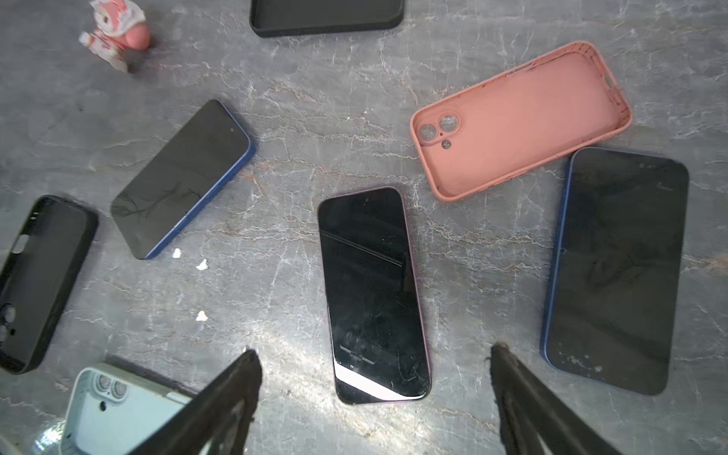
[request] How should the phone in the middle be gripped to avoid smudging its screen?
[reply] Hold it gently by its side edges and keep the gripper off the screen.
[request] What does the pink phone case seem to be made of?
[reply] Soft silicone or plastic
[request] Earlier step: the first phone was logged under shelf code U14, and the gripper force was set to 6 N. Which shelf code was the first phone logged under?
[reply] The first phone was logged under shelf code U14.
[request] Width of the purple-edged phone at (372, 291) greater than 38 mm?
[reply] Yep
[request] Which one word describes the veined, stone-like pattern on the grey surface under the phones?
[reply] Marbled
